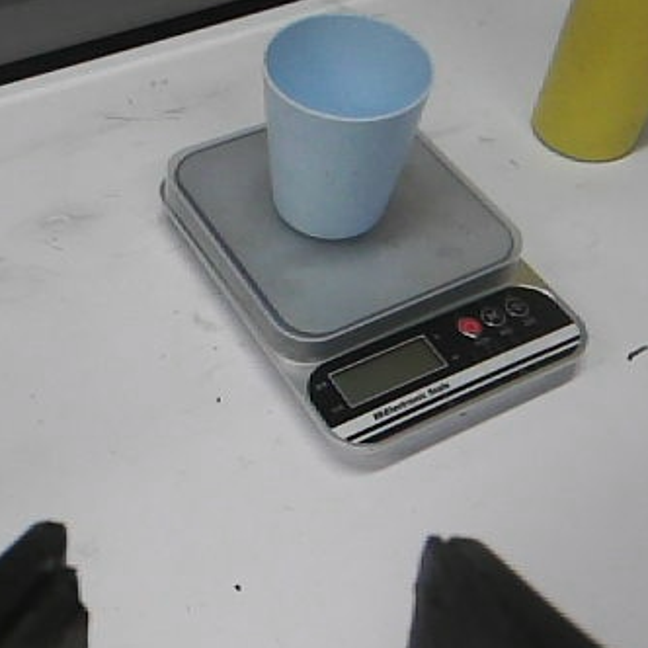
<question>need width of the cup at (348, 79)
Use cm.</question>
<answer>The cup at (348, 79): about 6.7 cm.</answer>
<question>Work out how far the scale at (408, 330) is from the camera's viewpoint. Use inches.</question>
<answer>That's 18.0 in.</answer>
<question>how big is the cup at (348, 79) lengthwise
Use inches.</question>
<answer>Probably 3.9 in.</answer>
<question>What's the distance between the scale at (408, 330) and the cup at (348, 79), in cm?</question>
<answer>Looks like 12.3 cm.</answer>
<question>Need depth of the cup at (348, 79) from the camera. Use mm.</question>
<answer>Looks like 455 mm.</answer>
